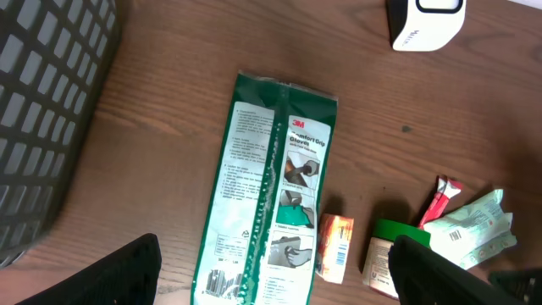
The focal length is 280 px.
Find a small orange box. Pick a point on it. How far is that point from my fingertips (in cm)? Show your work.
Where the fingertips would meet: at (270, 250), depth ≈ 9.5 cm
Small orange box: at (335, 224), depth ≈ 32.3 cm
Forward = object depth - fingertip depth = 32.3 - 9.5 = 22.8 cm
Right of the fingertips ≈ 7.4 cm
Down from the fingertips ≈ 5.1 cm
Total distance = sqrt(forward^2 + right^2 + down^2) = sqrt(22.8^2 + 7.4^2 + 5.1^2) = 24.5 cm
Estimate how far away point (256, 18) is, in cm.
41.0
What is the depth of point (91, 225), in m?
0.33
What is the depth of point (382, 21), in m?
0.44
